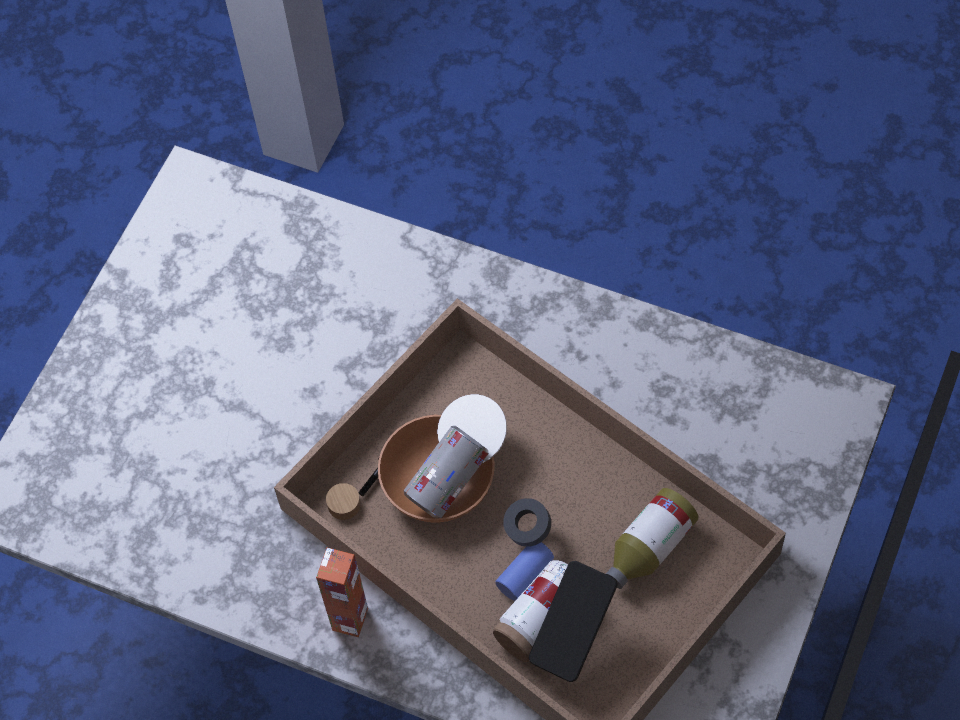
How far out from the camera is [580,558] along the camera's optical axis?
2730mm

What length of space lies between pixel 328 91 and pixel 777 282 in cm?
99.0

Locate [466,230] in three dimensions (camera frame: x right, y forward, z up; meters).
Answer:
(-0.028, 3.947, 0.266)

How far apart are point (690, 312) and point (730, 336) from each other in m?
0.938

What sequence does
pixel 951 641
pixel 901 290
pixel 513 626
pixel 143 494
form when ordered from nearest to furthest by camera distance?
1. pixel 513 626
2. pixel 143 494
3. pixel 951 641
4. pixel 901 290

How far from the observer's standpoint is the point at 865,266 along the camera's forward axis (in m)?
3.866

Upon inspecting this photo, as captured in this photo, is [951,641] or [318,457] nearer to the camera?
[318,457]

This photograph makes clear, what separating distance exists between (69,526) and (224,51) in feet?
5.504

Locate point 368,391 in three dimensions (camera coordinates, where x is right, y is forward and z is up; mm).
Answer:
(-162, 2792, -46)

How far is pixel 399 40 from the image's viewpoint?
419.1cm

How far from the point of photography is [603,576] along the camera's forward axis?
2.590 meters

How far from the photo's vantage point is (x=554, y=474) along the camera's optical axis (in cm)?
279.5

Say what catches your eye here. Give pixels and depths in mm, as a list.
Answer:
- cylinder [524, 570]: 2683 mm
- box [342, 592]: 2546 mm

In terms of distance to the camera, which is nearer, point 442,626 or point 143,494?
point 442,626

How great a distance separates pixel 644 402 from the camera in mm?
2849

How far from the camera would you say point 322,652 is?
268.2 centimetres

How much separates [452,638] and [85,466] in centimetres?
61.9

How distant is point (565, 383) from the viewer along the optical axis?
109.73 inches
